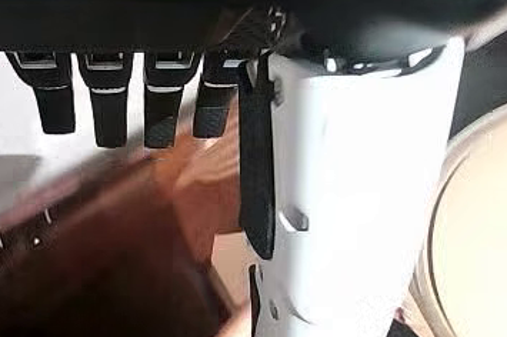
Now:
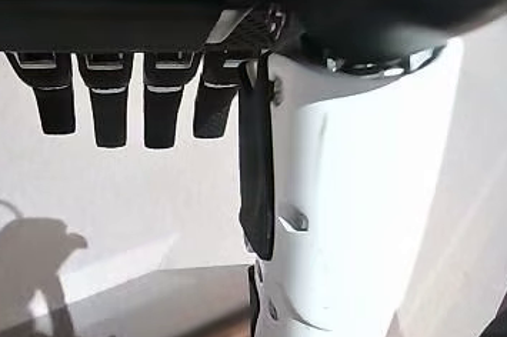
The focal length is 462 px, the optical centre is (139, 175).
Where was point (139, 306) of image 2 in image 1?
[88, 165]
